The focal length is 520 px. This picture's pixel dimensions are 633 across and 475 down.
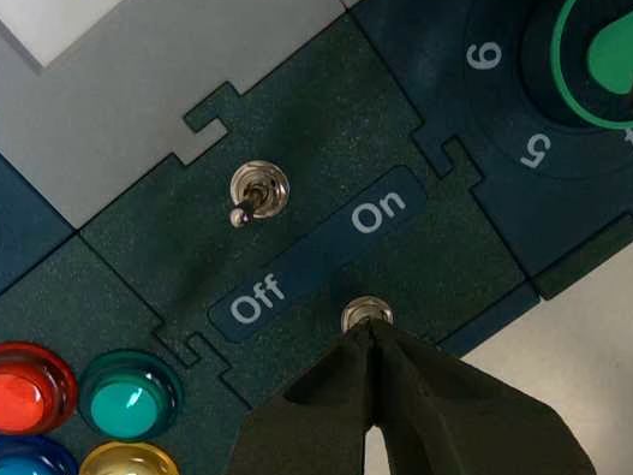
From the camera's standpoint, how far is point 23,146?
0.489 feet

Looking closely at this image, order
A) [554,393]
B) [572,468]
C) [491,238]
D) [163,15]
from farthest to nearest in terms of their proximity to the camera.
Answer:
[554,393], [491,238], [163,15], [572,468]

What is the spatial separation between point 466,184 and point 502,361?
0.499ft

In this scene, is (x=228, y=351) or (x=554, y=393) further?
(x=554, y=393)

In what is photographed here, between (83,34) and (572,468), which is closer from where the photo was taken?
(572,468)

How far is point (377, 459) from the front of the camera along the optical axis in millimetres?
281

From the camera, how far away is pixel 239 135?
0.151 meters

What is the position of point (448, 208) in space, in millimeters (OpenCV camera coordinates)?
(41, -9, 160)

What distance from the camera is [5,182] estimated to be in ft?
0.496

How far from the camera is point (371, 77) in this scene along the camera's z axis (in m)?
0.149

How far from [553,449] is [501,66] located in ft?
0.373

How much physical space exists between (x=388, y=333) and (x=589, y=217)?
0.278 ft

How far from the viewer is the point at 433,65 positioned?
14.9 cm

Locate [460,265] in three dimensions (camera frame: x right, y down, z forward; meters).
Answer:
(0.047, 0.009, 0.166)

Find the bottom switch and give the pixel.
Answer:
[368, 312]

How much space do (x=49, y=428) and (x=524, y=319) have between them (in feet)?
0.721

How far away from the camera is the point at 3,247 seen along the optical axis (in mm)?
156

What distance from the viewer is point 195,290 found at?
16.3 cm
